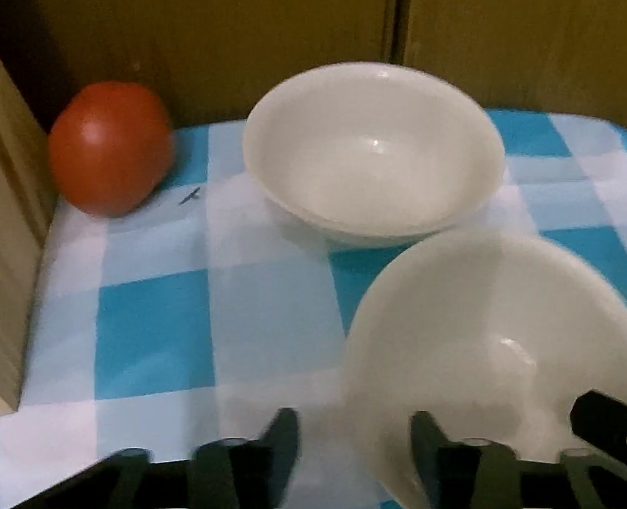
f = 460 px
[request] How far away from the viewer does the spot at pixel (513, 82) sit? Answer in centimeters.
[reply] Estimated at 26.6 cm.
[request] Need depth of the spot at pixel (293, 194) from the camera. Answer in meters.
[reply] Roughly 0.228 m from the viewpoint.
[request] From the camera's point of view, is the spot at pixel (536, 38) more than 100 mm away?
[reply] yes
